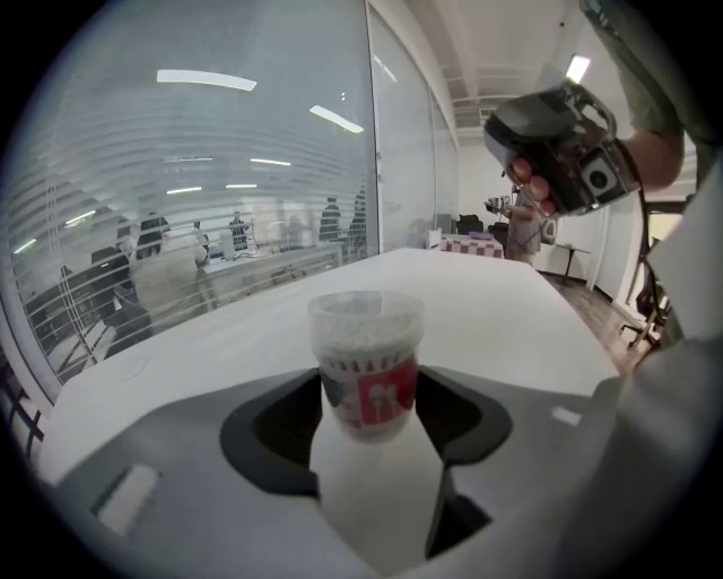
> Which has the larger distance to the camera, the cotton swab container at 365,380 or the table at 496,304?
the table
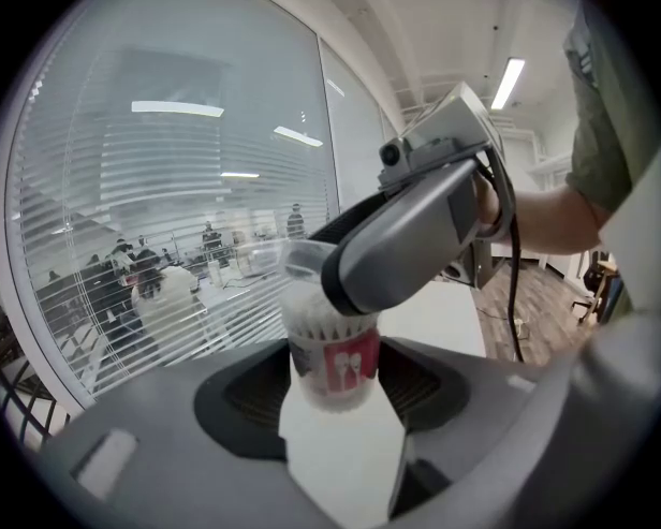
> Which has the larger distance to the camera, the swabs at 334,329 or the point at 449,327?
the point at 449,327
